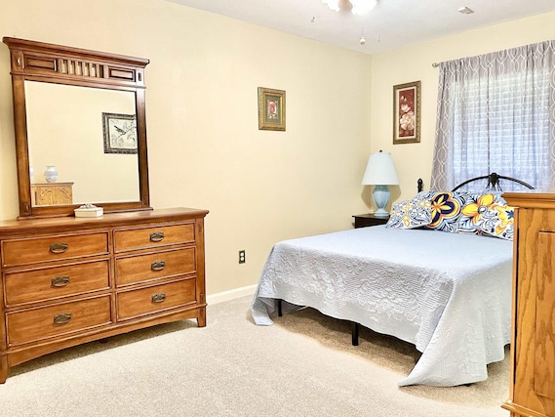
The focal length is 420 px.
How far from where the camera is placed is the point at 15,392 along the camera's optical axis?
2.34 metres

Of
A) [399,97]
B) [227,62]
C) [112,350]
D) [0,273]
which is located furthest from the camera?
[399,97]

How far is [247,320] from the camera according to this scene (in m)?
3.36

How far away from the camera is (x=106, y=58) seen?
9.93 ft

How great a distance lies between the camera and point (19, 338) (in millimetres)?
2476

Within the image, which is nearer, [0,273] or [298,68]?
[0,273]

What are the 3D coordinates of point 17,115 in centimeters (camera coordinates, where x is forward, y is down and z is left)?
(273, -59, 164)

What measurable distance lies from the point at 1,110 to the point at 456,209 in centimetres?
349

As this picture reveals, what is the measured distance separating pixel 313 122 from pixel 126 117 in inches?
79.2

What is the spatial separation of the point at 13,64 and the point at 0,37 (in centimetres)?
20

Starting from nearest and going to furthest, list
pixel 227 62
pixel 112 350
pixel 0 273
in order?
pixel 0 273
pixel 112 350
pixel 227 62

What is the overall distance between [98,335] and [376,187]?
10.6 ft

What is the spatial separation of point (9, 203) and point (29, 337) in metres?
0.88

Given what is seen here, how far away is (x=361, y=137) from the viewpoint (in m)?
4.99

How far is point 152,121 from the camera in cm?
335

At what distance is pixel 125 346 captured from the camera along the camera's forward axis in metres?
2.92

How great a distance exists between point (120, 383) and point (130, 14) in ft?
8.43

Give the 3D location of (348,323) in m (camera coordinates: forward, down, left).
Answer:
(3.27, 0.89, -0.55)

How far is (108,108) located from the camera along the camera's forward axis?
3.10m

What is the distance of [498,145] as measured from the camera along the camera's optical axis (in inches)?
155

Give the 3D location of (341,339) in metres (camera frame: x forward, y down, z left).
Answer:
(2.98, 0.92, -0.45)

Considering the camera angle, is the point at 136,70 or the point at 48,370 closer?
the point at 48,370
